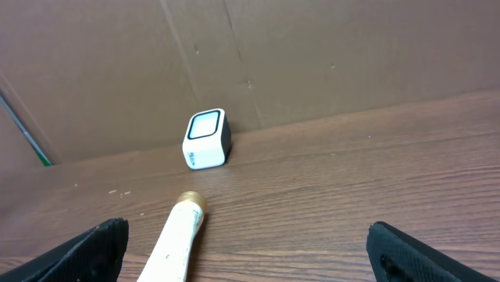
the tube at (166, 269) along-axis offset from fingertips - 0.13 m.
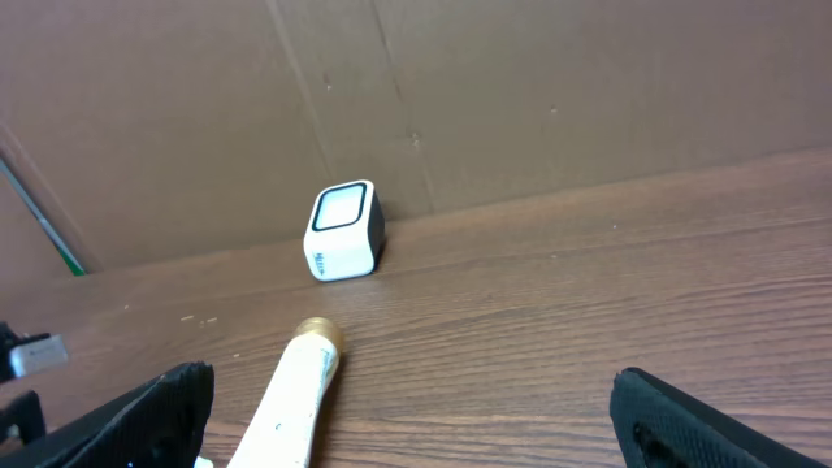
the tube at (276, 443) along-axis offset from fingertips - 0.13 m.
